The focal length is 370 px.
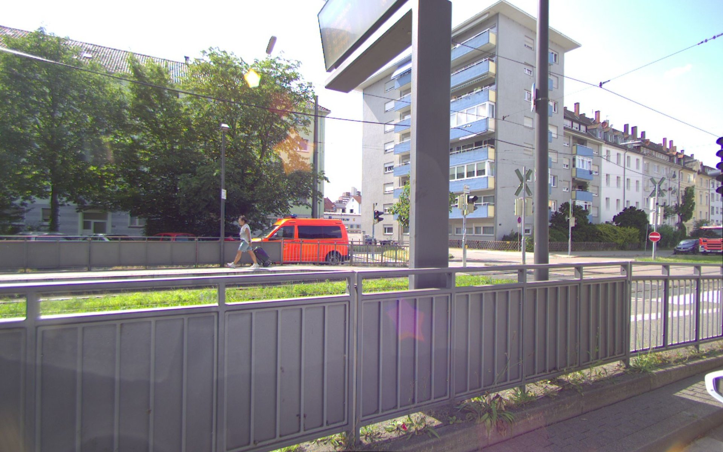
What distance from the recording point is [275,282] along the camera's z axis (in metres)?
10.6

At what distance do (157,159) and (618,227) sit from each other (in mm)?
45763

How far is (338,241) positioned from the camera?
14.7 meters

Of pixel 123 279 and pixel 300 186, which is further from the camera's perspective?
pixel 300 186

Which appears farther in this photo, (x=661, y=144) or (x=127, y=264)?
(x=661, y=144)

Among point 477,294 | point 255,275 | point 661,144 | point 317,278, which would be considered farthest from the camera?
point 661,144

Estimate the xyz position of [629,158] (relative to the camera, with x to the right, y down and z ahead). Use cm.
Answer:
(4037, -1036, 5641)

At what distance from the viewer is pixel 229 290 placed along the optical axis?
886 centimetres

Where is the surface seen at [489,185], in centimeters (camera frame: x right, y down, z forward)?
(1223, -410, 3625)

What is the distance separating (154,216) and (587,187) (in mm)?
49394

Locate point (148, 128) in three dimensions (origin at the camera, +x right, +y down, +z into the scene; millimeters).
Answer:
(-11723, -5210, 20102)

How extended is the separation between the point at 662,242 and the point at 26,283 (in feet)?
201

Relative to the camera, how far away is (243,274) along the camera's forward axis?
1054 centimetres

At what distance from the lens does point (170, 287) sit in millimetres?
9045

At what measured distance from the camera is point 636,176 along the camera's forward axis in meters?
57.8

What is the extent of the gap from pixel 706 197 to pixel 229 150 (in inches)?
3865

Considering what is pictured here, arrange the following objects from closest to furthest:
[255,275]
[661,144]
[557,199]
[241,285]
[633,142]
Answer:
[241,285] < [255,275] < [557,199] < [633,142] < [661,144]

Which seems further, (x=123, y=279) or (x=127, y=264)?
(x=127, y=264)

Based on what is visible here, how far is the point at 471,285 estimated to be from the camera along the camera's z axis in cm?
983

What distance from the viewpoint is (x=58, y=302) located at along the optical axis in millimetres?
7052

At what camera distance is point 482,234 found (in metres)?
37.4

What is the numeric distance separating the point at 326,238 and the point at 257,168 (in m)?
9.16

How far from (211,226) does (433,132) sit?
2377 centimetres
